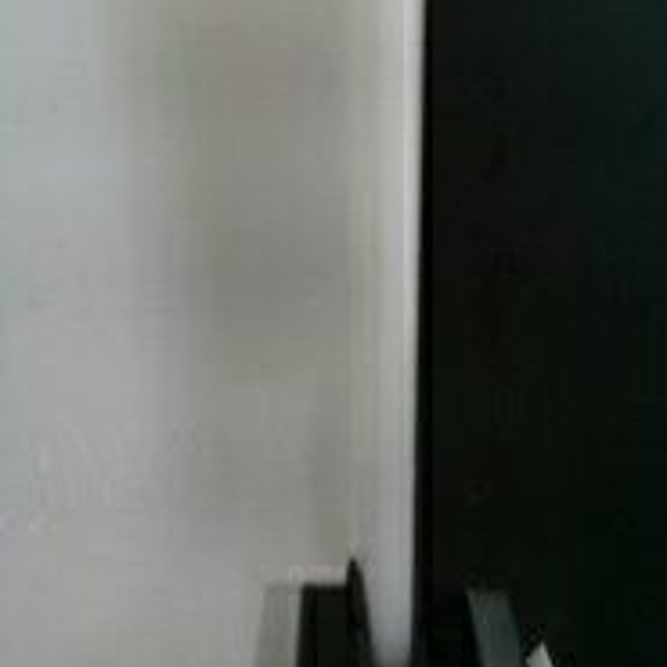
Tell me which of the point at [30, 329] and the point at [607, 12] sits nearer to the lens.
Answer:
point at [30, 329]
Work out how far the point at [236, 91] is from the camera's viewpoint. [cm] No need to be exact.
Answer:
14
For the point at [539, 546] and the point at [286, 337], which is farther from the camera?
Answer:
point at [539, 546]
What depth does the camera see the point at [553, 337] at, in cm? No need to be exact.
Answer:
20
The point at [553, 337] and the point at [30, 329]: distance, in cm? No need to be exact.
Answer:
16
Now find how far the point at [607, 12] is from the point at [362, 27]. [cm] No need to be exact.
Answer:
9
